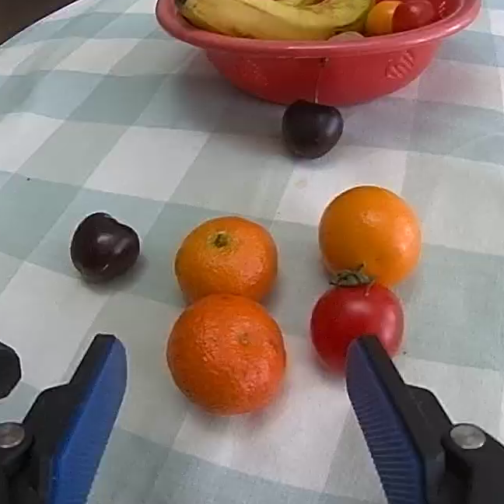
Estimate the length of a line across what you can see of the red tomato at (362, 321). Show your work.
Real span ≈ 3.1 cm
Opposite edges: (311, 337), (402, 309)
Apparent span = √((402 - 311)² + (337 - 309)²) = 95 px
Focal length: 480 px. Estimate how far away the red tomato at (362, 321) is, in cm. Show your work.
Distance from the camera = focal length · real span / apparent span = 480 · 3.1 / 95 = 15.7 cm
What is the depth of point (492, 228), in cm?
18.5
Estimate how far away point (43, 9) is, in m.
1.97
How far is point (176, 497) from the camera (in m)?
0.14
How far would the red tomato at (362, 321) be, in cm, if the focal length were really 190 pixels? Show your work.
Distance from the camera = focal length · real span / apparent span = 190 · 3.1 / 95 = 6.2 cm
